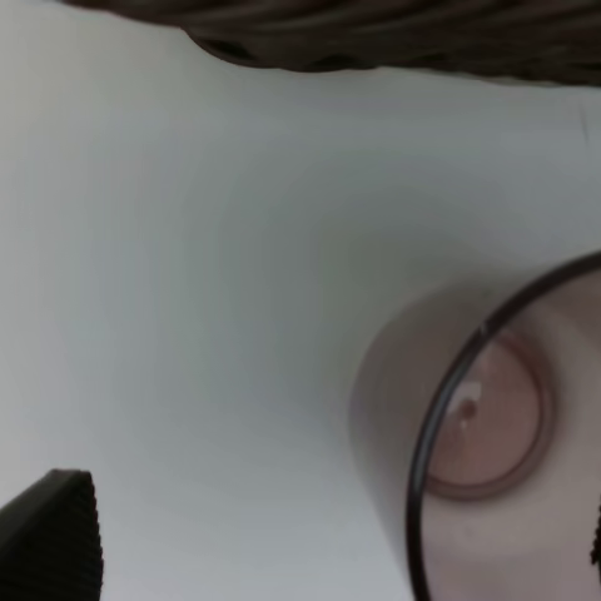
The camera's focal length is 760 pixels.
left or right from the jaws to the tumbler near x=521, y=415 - right
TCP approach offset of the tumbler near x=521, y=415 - 6.7 cm
